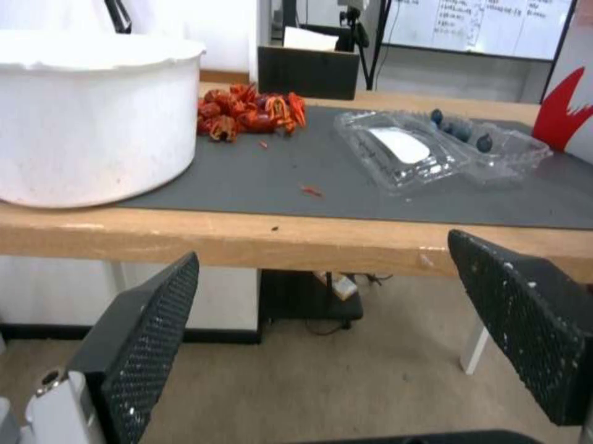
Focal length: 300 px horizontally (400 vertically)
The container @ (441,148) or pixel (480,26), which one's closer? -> The container @ (441,148).
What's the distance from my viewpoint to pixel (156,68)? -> 23.8 centimeters.
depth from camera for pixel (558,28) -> 257.3 centimeters.
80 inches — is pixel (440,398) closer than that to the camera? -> Yes.
